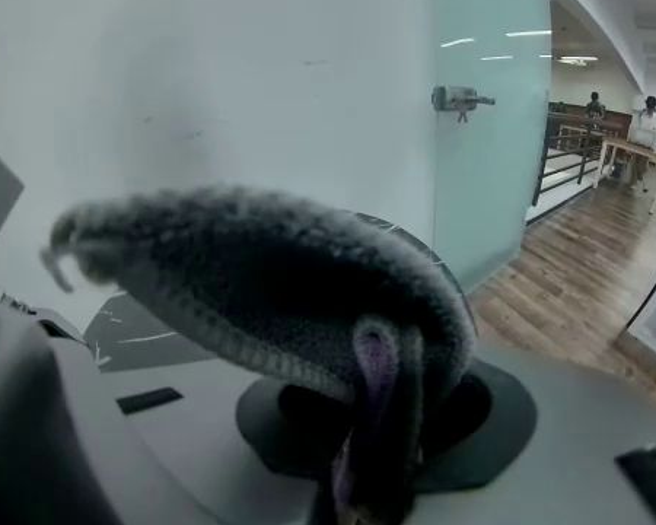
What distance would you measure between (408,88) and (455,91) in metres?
0.187

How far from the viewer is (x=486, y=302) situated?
102.5 centimetres

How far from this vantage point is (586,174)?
1593 mm

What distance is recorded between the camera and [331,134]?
618 mm

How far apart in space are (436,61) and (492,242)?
3.024ft

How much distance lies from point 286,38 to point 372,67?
27.8cm

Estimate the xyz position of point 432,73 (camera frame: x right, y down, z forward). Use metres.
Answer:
(0.342, -0.672, 0.543)

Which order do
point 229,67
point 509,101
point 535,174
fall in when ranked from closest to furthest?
point 229,67 → point 509,101 → point 535,174

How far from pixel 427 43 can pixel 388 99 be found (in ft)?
0.915

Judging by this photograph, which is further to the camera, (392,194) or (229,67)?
(392,194)

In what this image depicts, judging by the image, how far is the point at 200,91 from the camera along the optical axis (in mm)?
477

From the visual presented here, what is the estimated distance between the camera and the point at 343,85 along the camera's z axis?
53.8 centimetres

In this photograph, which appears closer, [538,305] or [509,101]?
[509,101]

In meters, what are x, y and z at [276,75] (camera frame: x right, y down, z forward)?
(-0.176, -0.507, 0.493)

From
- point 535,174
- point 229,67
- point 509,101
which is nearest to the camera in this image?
point 229,67

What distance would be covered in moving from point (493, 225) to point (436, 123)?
676 mm

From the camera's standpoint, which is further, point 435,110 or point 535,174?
point 535,174

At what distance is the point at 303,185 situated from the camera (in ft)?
2.257

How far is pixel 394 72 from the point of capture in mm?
530

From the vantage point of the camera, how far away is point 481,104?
1.631ft

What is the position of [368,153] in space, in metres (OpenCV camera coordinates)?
(0.125, -0.366, 0.675)

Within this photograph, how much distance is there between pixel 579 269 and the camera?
3.012 ft

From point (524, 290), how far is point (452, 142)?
3.467 feet
